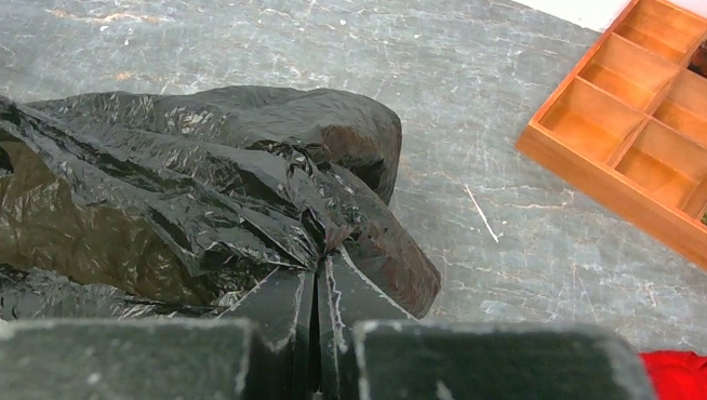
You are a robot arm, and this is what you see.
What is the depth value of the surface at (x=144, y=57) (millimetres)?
~575 millimetres
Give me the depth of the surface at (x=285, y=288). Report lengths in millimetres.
~94 millimetres
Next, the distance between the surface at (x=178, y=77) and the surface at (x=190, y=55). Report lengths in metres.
~0.036 metres
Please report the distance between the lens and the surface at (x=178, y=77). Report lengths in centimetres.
~56.2 centimetres
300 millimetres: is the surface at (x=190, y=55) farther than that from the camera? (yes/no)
yes
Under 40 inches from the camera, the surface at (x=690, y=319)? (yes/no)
yes
